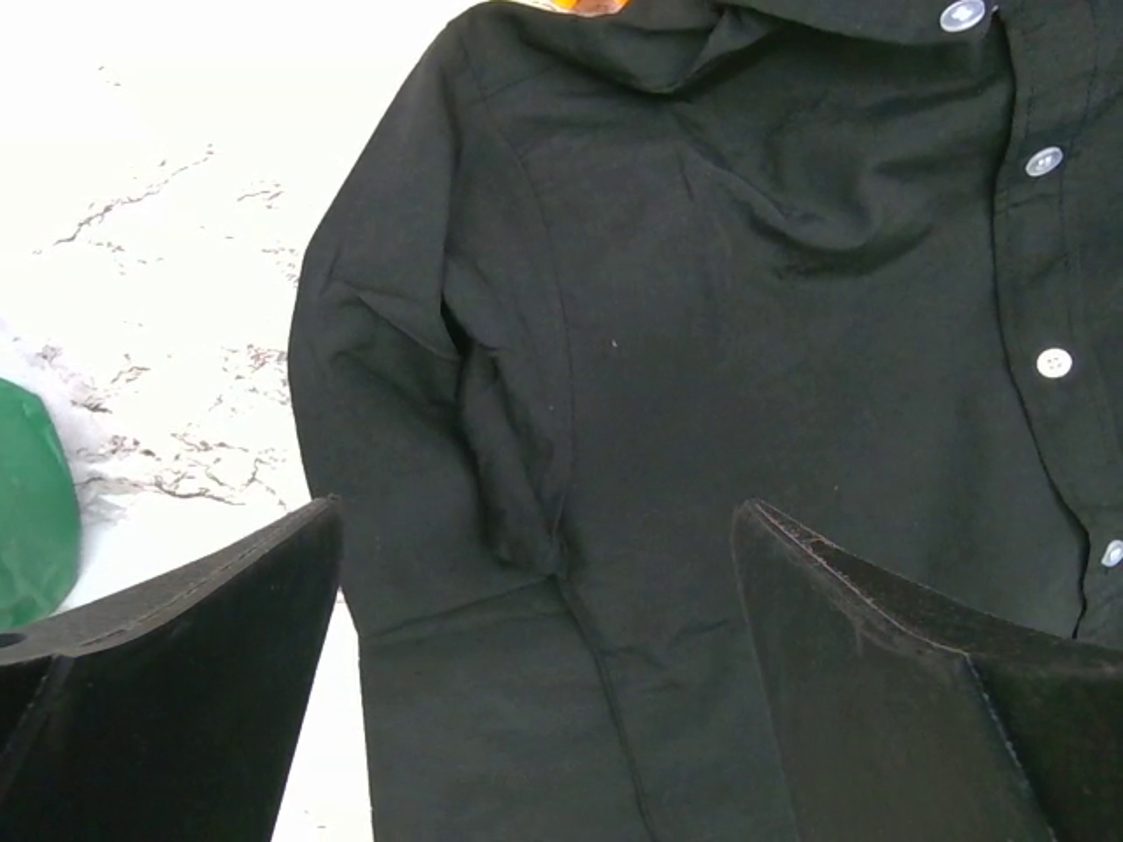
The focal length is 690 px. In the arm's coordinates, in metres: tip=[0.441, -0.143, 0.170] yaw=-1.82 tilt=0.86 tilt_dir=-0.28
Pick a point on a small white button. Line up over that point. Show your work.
Small white button: pixel (1055, 363)
Spot straight below the gripper: (536, 472)
Error right in the picture ≈ 0.219 m
Error up in the picture ≈ 0.044 m
Picture right, in the arm's axes = (cos(yaw), sin(yaw)) = (cos(-1.82), sin(-1.82)) = (-0.247, -0.969)
Picture up, in the arm's axes = (-sin(yaw), cos(yaw)) = (0.969, -0.247)
Move = error right × picture right + error up × picture up = 0.219 × (-0.247, -0.969) + 0.044 × (0.969, -0.247) = (-0.011, -0.223) m
Goal = tip + move = (0.441, -0.143) + (-0.011, -0.223) = (0.430, -0.366) m
Distance to move = √((-0.011)² + (-0.223)²) = 0.223 m
Already lined up (within 0.02 m)? 0.223 ≥ 0.02, so no
